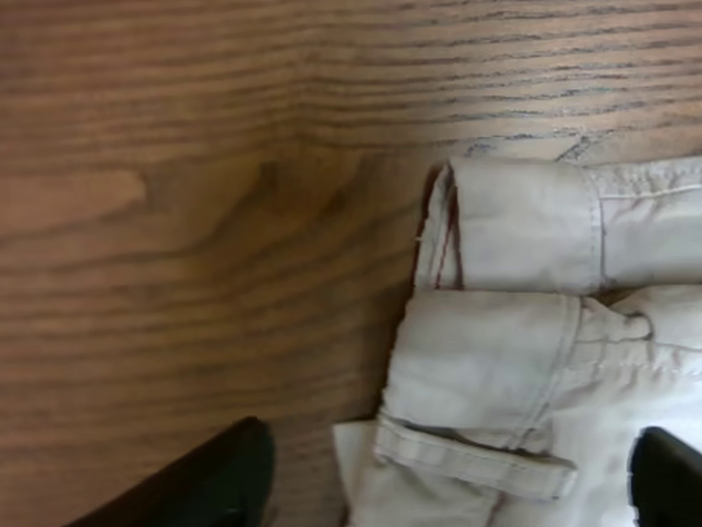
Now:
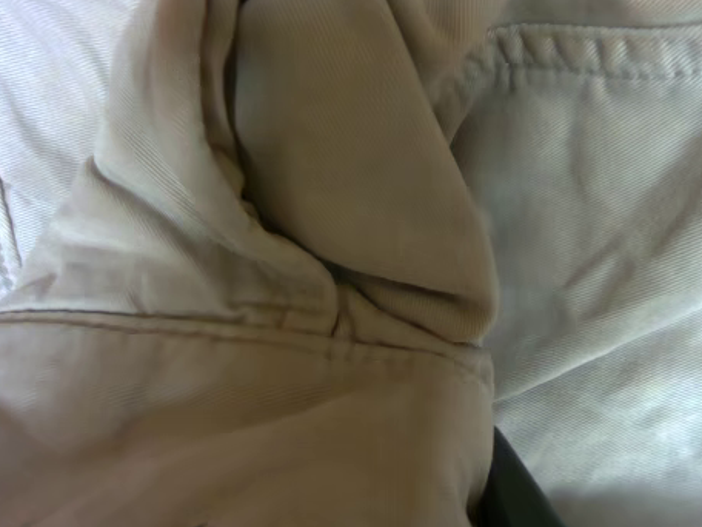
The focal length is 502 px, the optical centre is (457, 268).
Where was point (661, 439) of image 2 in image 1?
out of view
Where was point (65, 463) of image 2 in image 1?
out of view
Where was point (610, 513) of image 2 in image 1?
out of view
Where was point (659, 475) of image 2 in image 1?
out of view
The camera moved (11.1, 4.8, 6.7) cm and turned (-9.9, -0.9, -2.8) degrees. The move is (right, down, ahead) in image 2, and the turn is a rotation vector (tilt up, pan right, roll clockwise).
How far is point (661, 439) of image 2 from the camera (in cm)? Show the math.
Match in image 1: out of view, so can't triangulate
Depth ≈ 13.4 cm
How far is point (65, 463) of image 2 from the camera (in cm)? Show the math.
Match in image 1: out of view, so can't triangulate
Depth ≈ 8.3 cm
